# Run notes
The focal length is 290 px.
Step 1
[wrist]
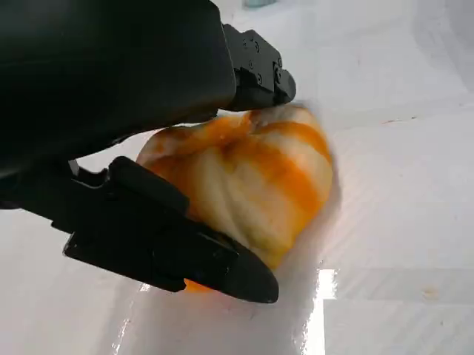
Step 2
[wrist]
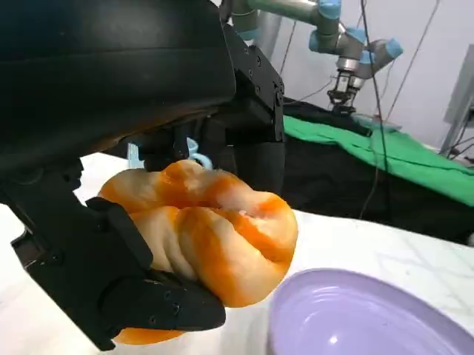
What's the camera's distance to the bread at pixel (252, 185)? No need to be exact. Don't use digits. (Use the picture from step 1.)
Twelve centimetres.

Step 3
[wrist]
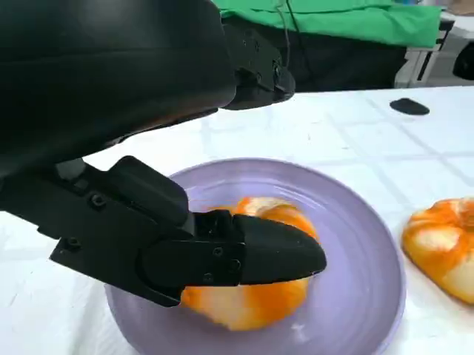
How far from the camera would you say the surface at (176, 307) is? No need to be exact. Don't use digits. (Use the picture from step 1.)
Fourteen centimetres.

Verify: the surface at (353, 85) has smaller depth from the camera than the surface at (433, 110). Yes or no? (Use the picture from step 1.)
No.

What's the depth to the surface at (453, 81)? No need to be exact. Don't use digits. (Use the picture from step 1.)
Fifteen centimetres.

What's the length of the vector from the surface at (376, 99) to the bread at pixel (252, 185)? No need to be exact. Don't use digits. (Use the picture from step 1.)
Ten centimetres.

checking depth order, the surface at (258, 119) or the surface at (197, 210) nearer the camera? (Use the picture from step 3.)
The surface at (197, 210).

